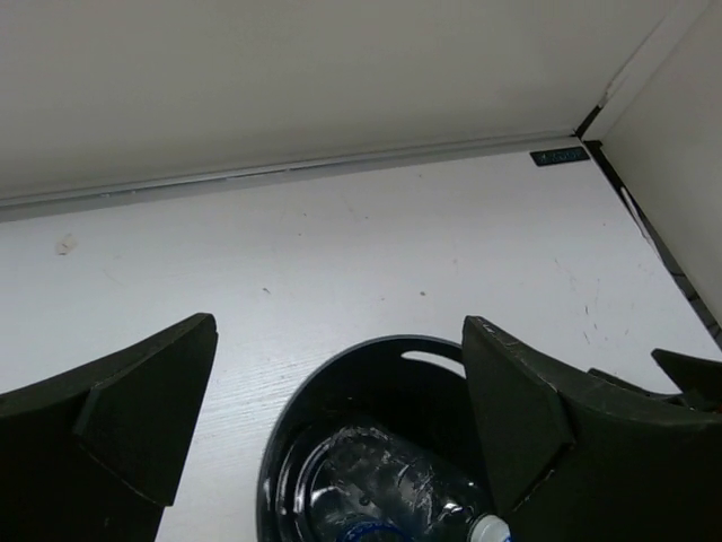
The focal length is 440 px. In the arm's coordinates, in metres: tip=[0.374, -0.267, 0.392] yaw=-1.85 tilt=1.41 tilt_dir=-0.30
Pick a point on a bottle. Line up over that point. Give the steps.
Bottle: at (375, 474)
Spot straight below the gripper: (303, 437)
Gap right in the picture ~ 0.077 m
Gap up in the picture ~ -0.012 m
Picture right, in the arm's axes = (cos(yaw), sin(yaw)) = (cos(-1.85), sin(-1.85)) = (-0.276, -0.961)
Picture up, in the arm's axes = (-sin(yaw), cos(yaw)) = (0.961, -0.276)
Move = gap right * picture right + gap up * picture up = 0.077 * (-0.276, -0.961) + (-0.012) * (0.961, -0.276) = (-0.033, -0.071) m
Target = tip + move = (0.374, -0.267) + (-0.033, -0.071) = (0.341, -0.338) m
Length of the move = sqrt((-0.033)**2 + (-0.071)**2) = 0.078 m
Already lined up (within 0.02 m)? 0.078 >= 0.02, so no
